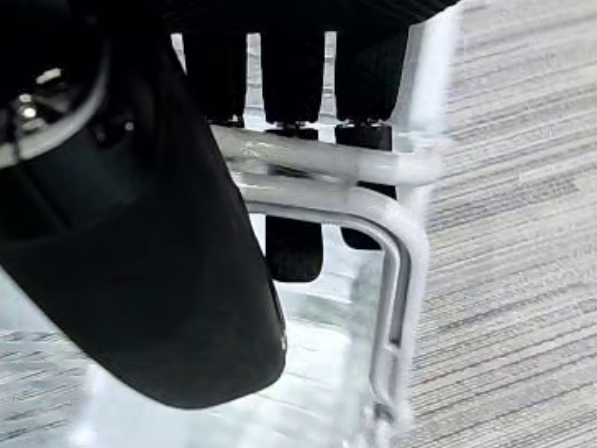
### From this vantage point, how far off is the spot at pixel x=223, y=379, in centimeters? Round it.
8 cm.

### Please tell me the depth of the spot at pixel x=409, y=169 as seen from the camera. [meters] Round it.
0.10 m.

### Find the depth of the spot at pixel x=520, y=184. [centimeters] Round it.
73 cm.

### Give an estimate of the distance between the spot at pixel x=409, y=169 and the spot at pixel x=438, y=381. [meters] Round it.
0.56 m.

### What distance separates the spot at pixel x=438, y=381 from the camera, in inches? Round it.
24 in.

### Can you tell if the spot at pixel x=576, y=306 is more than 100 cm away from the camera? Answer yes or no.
No.

